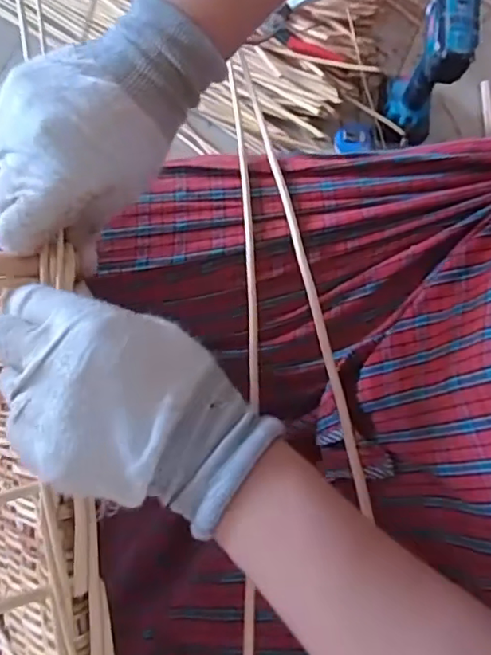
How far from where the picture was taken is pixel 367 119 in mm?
904

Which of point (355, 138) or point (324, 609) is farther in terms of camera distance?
point (355, 138)

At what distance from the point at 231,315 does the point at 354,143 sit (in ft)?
1.846

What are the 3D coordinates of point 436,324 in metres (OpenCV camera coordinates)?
(0.119, -0.004, 0.387)

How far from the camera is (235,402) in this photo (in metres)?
0.273

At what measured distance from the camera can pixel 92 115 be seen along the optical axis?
0.875ft

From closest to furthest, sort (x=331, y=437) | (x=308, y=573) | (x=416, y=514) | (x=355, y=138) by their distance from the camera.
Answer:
(x=308, y=573) < (x=416, y=514) < (x=331, y=437) < (x=355, y=138)

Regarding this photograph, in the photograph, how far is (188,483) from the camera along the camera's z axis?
0.850 feet

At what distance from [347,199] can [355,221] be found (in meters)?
0.018

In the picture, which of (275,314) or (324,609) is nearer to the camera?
(324,609)

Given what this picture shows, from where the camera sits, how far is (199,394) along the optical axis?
10.32 inches

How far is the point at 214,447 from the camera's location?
0.258 meters

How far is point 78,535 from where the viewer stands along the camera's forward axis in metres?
0.307

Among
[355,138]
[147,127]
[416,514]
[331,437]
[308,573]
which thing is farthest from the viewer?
[355,138]

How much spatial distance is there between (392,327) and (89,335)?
0.232m

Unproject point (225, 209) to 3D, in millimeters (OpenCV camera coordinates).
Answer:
(-16, -84, 398)

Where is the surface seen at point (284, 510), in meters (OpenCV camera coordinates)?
(0.015, 0.077, 0.249)

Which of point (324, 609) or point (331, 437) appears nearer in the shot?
point (324, 609)

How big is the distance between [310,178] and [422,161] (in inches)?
3.06

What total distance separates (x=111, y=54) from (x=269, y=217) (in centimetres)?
16.1

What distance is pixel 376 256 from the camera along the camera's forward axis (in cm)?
41.0

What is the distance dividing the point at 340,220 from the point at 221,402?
19.2 cm

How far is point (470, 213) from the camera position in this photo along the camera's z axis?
407 millimetres
